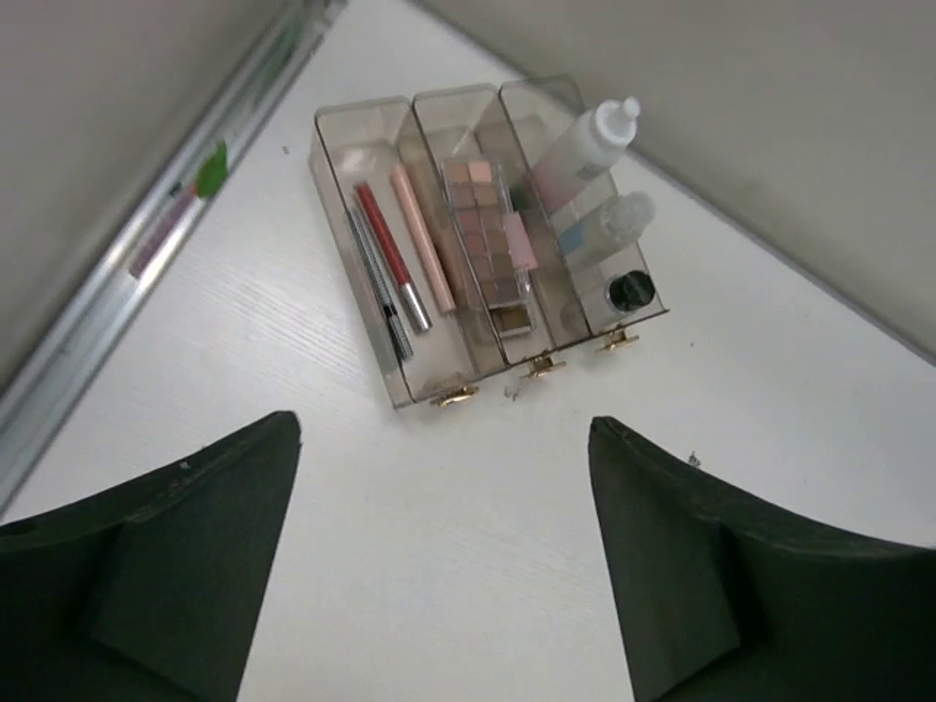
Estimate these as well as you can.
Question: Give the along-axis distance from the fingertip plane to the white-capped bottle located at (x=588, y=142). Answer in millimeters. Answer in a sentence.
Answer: For the fingertips to be even with the white-capped bottle located at (x=588, y=142), the arm must advance 300 mm.

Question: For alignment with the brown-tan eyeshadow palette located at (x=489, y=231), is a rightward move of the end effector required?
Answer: Yes.

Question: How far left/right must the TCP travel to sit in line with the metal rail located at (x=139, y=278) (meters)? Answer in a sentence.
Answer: For the fingers to line up with the metal rail located at (x=139, y=278), the hand should shift 0.232 m to the left.

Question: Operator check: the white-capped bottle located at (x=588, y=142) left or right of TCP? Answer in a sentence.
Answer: To bring the tool in line with the white-capped bottle located at (x=588, y=142), nudge it right.

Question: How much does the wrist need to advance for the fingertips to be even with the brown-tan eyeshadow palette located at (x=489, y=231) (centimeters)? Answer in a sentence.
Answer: The remaining forward travel before the fingers are even with the brown-tan eyeshadow palette located at (x=489, y=231) is 30.1 cm.

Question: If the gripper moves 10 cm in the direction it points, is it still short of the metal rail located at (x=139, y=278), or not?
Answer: Yes.

